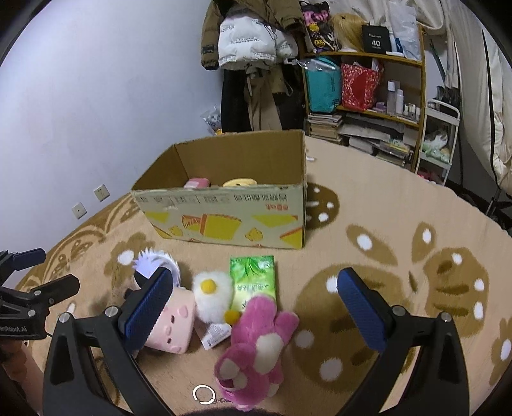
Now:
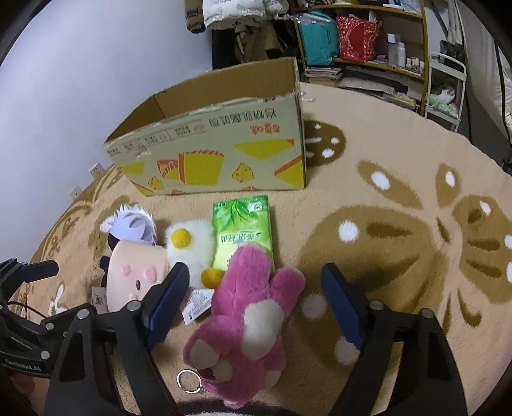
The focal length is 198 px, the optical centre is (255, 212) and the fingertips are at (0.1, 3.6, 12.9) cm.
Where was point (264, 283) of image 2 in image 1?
[271, 322]
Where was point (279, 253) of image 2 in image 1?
[279, 299]
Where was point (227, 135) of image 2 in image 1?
[246, 207]
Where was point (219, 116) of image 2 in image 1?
[243, 194]
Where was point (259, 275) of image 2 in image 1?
[268, 316]
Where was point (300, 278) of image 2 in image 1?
[295, 319]
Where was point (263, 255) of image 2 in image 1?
[271, 302]
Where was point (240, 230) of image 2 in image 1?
[252, 282]
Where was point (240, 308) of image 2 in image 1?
[254, 338]
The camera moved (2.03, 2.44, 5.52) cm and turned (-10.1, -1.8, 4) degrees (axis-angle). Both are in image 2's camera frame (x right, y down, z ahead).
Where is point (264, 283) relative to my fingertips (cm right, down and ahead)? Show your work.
In image 1: (271, 322)
Lens distortion: too large to triangulate
Depth by eye ≈ 12.4 cm
Right of the camera ≈ 0.6 cm
Down from the camera ≈ 4.7 cm
Offset = (right, down, depth) − fingertips = (0.6, 4.7, 12.4) − (0.1, 3.6, 12.9) = (0.5, 1.1, -0.5) cm
Between the fingers? yes
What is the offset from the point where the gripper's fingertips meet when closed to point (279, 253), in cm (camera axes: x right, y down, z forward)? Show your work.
In image 1: (279, 299)
Lens distortion: small
Without the rotation = (279, 299) rotated by (10.1, 1.8, -4) degrees = (288, 258)
Parallax in x = 288 − 279 = 9 px, too small to triangulate
Depth by eye ≈ 17.6 cm
Right of the camera = (x − centre x) × depth / focal length = (279 − 255) × 17.6 / 198 = 2.1 cm
Down from the camera = (y − centre y) × depth / focal length = (253 − 212) × 17.6 / 198 = 3.6 cm
Offset = (right, down, depth) − fingertips = (2.1, 3.6, 17.6) − (0.1, 3.6, 12.9) = (2.0, 0.0, 4.7) cm
Between the fingers? no
